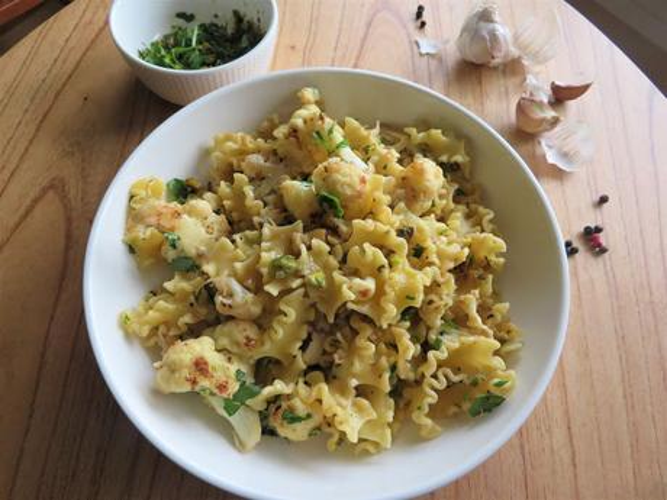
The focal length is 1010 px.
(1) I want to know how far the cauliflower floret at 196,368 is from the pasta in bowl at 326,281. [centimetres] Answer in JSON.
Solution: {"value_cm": 8.3}
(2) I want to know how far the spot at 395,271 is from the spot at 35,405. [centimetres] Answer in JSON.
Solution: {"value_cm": 21.7}
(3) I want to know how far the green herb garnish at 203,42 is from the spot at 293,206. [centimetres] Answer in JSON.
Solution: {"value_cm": 17.2}
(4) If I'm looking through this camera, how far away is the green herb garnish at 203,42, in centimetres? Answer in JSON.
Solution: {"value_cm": 67.3}
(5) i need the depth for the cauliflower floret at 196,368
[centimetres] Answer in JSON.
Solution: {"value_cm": 51.7}
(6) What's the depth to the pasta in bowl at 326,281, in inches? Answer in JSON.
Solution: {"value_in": 21.3}
